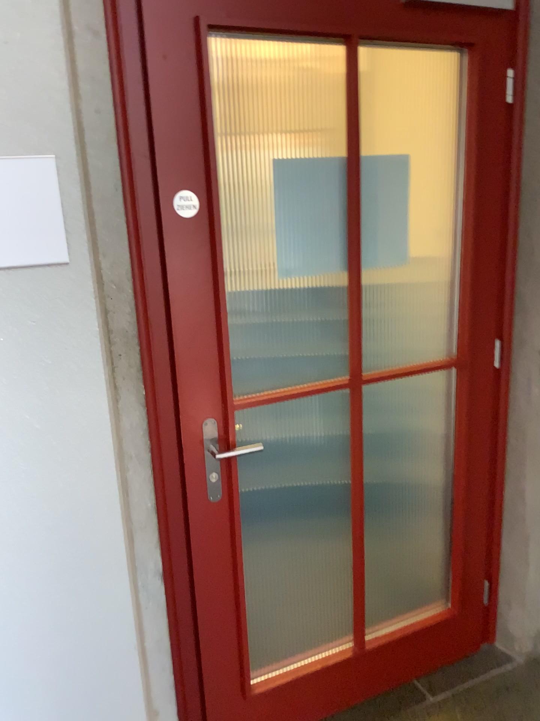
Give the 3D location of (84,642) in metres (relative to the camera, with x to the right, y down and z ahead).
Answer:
(-0.45, 0.70, 1.44)

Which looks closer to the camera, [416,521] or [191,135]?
[191,135]

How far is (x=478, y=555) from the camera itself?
2.06 m

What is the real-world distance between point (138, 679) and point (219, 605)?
0.27m

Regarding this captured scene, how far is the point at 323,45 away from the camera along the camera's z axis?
4.79 feet

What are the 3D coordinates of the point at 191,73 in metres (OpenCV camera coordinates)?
(-0.17, -0.62, 1.32)

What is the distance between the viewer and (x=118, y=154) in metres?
1.22

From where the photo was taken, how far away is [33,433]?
1.29m

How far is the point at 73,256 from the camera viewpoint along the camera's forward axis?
1244 mm

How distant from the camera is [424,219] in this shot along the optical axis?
5.64 feet

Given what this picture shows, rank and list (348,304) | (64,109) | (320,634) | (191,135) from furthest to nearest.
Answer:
1. (320,634)
2. (348,304)
3. (191,135)
4. (64,109)

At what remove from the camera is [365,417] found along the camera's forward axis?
1.75 meters

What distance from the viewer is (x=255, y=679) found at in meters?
1.77

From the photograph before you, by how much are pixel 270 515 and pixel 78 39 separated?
1.25m

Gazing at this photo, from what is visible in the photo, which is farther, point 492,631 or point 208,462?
point 492,631

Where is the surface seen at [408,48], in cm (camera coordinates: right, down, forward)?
(35, -77, 152)

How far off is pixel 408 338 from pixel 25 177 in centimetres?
111

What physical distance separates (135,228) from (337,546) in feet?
3.62

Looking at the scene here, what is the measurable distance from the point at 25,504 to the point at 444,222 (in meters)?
1.34

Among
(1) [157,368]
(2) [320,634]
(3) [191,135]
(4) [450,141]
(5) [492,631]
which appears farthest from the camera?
(5) [492,631]

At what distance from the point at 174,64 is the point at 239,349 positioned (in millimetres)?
676

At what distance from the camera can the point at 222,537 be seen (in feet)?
5.22
